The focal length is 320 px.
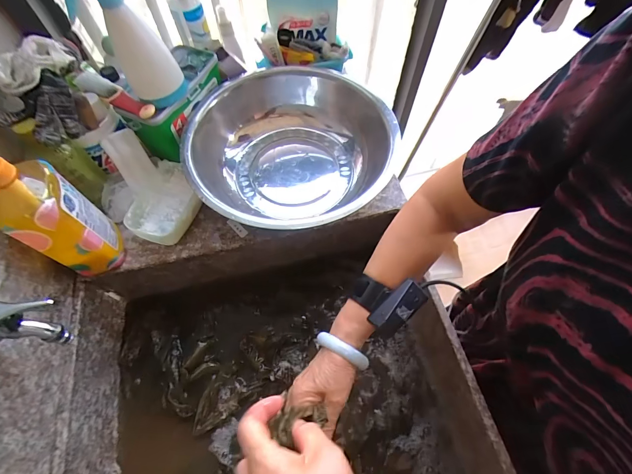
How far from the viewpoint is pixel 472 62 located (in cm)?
74.6

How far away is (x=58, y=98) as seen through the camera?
1.452 feet

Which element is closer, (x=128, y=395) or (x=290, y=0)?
(x=128, y=395)

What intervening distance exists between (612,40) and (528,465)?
384 millimetres

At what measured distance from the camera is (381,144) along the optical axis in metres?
0.622

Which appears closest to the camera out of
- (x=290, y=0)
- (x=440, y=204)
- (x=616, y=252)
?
(x=616, y=252)

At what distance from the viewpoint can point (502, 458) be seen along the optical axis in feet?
1.378

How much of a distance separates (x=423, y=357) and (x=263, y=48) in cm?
67.6

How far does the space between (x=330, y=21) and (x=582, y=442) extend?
0.712 m

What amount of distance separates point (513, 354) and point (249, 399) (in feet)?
1.436

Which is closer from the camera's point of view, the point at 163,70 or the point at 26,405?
the point at 26,405

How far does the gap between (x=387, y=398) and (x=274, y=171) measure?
1.527 ft

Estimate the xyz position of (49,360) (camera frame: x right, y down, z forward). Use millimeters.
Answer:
(-367, 169, 437)

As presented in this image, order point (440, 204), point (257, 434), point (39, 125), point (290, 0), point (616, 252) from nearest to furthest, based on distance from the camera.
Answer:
point (616, 252) < point (257, 434) < point (440, 204) < point (39, 125) < point (290, 0)

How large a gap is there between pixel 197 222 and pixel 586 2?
3.451 ft

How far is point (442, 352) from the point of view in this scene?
521mm

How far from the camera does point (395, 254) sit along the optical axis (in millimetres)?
394

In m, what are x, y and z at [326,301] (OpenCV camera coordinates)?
(0.021, 0.130, 0.641)

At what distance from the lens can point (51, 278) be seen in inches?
18.71

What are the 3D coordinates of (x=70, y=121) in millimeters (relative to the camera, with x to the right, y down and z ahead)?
(-358, -169, 464)

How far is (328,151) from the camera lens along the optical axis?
674 millimetres

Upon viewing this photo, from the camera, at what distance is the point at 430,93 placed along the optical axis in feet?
2.965

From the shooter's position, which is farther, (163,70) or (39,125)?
(163,70)
